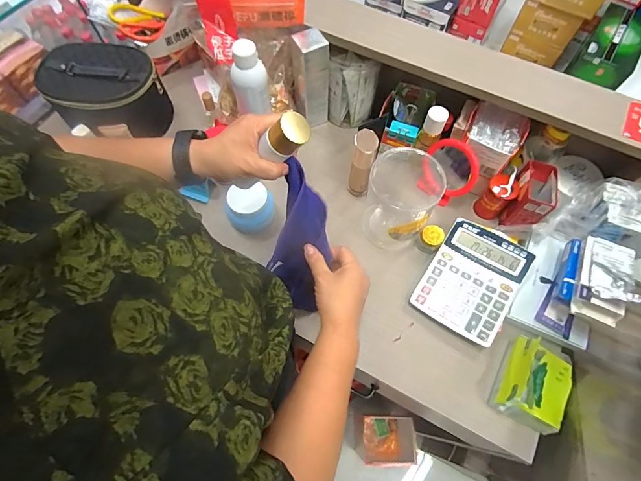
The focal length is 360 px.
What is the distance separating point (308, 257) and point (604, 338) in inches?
25.09

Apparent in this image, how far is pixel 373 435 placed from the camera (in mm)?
1175

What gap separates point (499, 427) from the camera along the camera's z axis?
541 mm

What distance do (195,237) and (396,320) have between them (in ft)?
1.331

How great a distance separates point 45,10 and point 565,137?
1.508 metres

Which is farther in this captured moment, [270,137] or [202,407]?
[270,137]

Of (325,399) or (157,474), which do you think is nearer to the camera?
(157,474)

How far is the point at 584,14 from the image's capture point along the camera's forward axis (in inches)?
64.40

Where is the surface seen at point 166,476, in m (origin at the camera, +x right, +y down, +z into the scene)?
(-0.077, 0.118, 0.181)

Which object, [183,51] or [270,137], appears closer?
[270,137]

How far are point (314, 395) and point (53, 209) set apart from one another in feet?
0.927

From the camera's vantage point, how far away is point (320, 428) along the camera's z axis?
0.357 m

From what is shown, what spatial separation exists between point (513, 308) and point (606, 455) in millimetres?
231

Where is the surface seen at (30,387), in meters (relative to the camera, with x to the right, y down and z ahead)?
(-0.133, 0.068, 0.167)

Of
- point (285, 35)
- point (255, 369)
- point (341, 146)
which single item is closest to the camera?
point (255, 369)

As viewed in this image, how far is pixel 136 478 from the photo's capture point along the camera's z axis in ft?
0.565

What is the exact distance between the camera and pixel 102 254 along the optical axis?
23.7 cm

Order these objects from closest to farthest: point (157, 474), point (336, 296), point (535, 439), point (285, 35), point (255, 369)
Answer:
1. point (157, 474)
2. point (255, 369)
3. point (336, 296)
4. point (535, 439)
5. point (285, 35)

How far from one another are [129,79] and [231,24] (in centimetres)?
21.5

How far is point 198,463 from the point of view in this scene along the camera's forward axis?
0.640 ft

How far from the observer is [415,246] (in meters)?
0.660

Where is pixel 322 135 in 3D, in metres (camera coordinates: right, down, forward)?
(0.004, -0.224, 0.771)

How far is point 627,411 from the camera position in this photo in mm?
553
